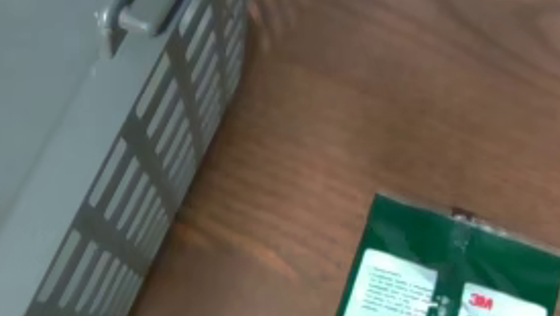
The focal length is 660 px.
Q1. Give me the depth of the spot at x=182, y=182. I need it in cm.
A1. 39.1 cm or so.

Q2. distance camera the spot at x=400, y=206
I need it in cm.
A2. Somewhere near 45.1 cm.

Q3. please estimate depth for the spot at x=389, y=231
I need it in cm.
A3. Maybe 44.4 cm.

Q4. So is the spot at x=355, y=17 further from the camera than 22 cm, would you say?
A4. yes

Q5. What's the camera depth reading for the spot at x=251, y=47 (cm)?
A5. Estimated at 49.2 cm.

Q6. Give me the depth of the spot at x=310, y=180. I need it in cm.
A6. About 46.0 cm.

